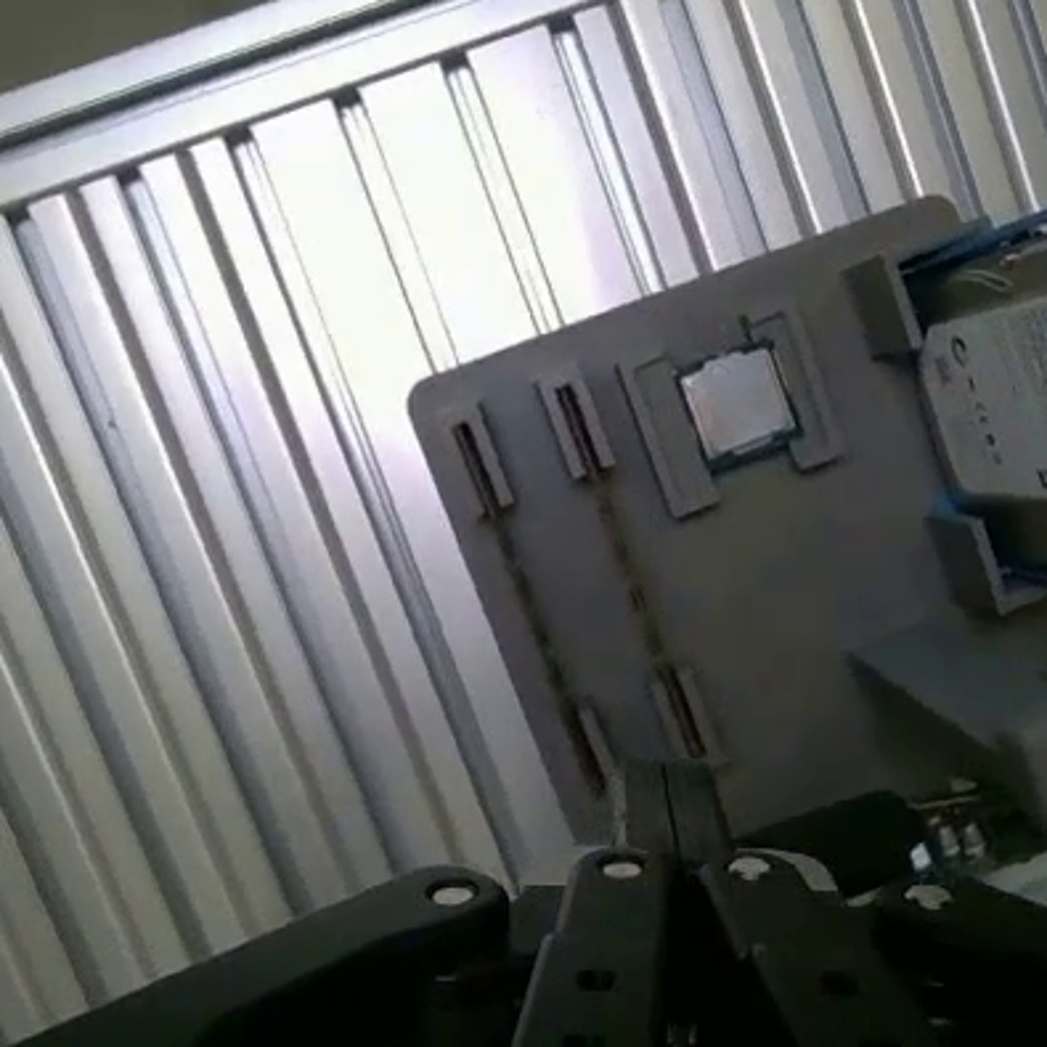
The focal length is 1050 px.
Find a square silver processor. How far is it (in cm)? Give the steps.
Pixel: (732, 396)
Edges: (721, 355), (754, 450)
Apparent span = sqrt((754 - 721)^2 + (450 - 355)^2) = 101 px
Physical span: about 3.4 cm
Distance = focal length * physical span / apparent span = 1050 * 3.4 / 101 = 35.3 cm
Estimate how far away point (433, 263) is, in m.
0.364
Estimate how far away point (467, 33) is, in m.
0.358
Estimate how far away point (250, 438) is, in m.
0.365
